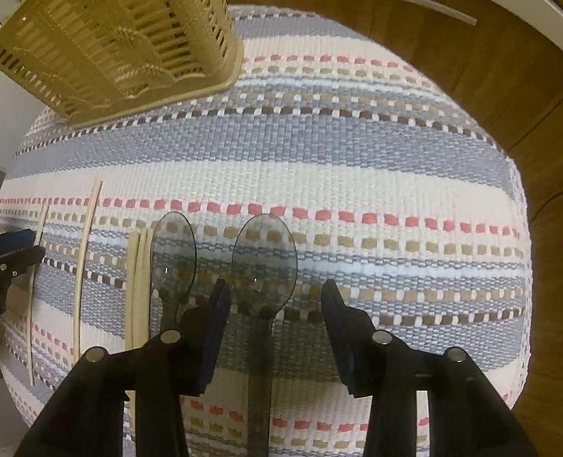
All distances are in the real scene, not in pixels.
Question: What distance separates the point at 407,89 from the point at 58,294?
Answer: 0.314m.

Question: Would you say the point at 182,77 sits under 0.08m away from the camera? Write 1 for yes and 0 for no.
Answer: 0

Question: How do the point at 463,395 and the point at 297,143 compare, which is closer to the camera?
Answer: The point at 463,395.

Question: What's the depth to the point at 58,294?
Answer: 0.152m.

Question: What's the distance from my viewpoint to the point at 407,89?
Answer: 0.152m.

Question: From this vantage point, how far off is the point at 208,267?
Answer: 0.143m.

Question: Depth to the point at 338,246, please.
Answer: 0.138m.

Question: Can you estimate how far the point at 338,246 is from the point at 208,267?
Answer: 0.073m.

